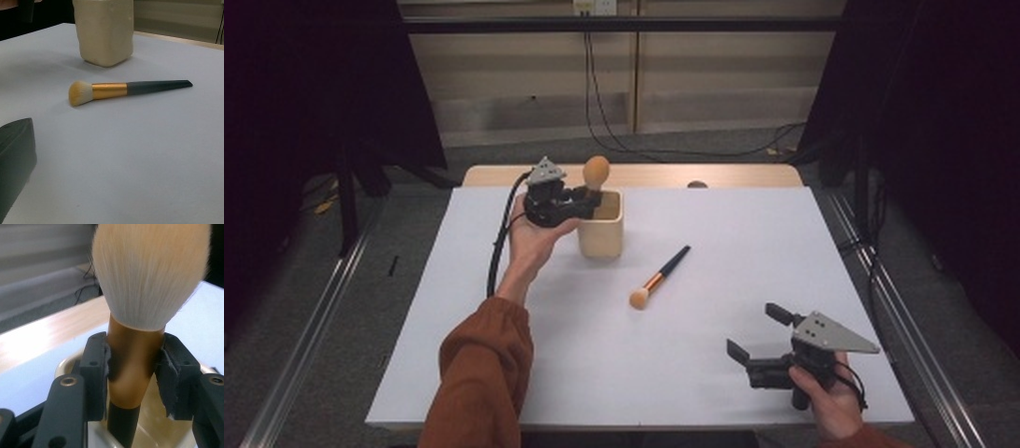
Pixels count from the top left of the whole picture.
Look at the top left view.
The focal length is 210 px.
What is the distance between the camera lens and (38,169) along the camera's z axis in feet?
0.627

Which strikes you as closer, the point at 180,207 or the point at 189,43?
the point at 180,207

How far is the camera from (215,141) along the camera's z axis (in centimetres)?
20.4

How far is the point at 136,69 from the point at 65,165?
0.702 feet

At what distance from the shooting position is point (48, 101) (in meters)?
0.285

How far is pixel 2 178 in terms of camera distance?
0.067 metres

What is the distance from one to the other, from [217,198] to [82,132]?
0.142m

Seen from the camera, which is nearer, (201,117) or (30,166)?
(30,166)

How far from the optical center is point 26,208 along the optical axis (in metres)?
0.161

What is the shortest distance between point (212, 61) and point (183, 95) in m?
0.133

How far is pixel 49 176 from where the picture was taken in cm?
18.4

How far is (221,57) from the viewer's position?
14.57 inches

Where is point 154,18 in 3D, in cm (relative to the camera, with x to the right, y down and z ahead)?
(32.2, -70.0, 153.8)

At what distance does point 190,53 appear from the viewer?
15.48 inches

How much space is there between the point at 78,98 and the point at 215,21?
54.44 inches

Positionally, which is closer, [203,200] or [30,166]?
[30,166]

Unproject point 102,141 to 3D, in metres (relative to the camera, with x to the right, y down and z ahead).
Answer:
(-0.010, 0.030, 0.215)

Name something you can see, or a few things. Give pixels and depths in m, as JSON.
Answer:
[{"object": "cup", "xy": [105, 28], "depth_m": 0.318}]
